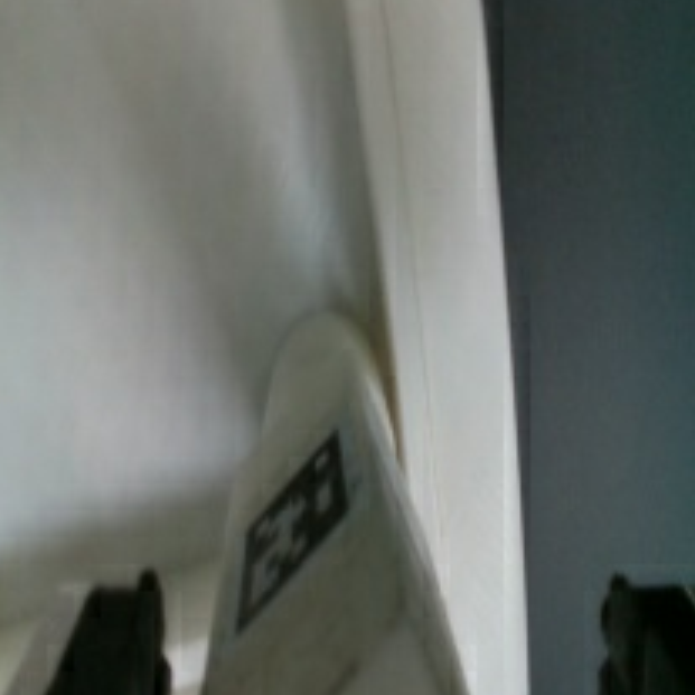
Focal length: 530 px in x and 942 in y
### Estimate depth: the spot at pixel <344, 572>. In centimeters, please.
7.3

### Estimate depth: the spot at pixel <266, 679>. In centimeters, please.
7.1

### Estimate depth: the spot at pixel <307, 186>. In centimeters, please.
14.7

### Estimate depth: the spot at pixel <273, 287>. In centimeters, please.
15.1

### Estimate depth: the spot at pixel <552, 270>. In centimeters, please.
15.7

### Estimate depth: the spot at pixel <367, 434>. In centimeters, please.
9.4

